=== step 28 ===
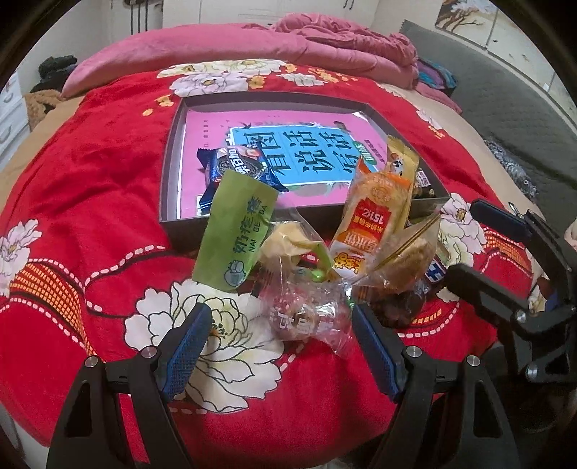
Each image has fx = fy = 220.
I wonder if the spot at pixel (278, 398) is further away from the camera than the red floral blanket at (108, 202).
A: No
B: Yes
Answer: A
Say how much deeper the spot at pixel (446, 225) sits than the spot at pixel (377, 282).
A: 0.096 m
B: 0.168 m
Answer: A
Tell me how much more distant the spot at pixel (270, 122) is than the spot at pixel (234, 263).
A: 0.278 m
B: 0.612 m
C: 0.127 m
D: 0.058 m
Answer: C
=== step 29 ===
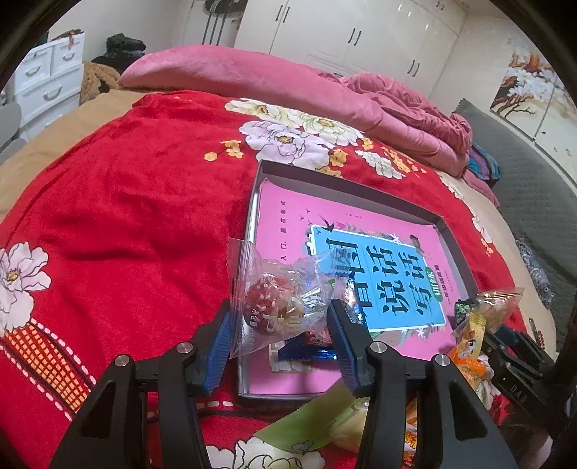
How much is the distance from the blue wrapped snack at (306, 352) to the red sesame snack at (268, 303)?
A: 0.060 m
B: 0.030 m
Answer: A
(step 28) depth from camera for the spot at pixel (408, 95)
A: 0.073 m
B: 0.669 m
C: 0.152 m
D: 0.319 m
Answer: B
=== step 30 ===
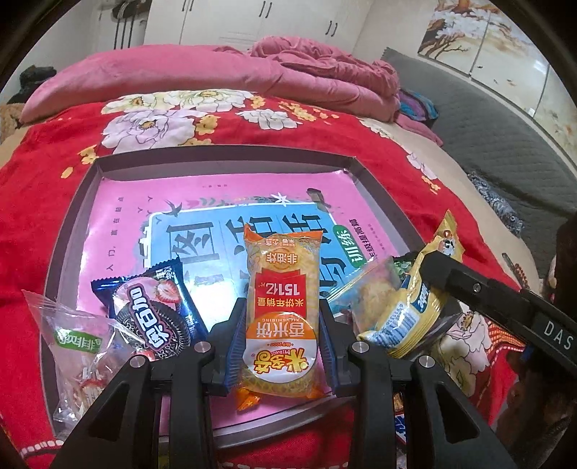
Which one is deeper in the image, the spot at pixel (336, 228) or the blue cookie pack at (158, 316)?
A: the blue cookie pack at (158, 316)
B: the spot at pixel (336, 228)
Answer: B
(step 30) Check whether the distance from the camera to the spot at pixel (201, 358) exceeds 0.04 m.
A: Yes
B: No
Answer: A
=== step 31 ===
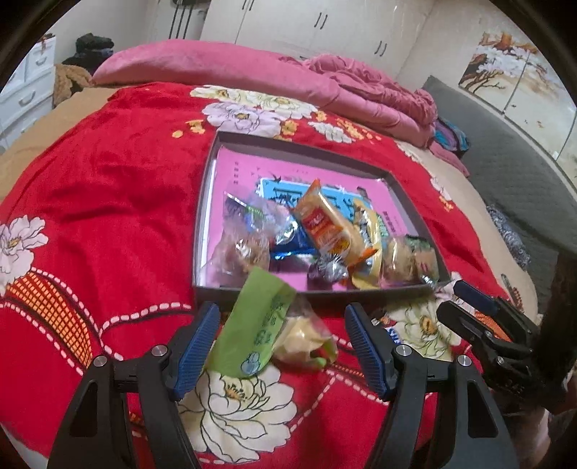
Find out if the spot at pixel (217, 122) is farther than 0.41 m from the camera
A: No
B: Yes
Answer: A
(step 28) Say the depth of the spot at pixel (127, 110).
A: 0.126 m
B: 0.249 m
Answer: B
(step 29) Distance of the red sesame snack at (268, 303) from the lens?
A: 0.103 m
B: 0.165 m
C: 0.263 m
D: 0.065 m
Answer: A
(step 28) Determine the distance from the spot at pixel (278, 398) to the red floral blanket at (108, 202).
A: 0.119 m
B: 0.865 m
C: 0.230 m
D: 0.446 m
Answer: C
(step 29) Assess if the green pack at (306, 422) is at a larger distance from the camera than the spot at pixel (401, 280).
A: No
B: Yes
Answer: A
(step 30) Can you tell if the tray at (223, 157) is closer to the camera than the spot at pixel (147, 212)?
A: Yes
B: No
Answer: B
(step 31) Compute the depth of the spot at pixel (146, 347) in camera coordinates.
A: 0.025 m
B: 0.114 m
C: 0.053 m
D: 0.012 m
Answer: B
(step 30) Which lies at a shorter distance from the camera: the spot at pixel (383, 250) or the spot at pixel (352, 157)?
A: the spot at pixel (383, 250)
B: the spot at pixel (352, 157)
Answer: A
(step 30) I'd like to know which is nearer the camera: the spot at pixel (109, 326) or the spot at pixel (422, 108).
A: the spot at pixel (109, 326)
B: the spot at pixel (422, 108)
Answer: A
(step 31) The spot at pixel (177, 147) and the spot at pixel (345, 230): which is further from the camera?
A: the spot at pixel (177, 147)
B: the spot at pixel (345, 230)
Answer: A
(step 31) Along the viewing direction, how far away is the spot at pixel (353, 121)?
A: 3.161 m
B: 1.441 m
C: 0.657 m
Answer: C
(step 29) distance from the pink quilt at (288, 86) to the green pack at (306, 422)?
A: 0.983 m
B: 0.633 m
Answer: B
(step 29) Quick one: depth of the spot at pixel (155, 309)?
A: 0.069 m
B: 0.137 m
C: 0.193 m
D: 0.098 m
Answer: B
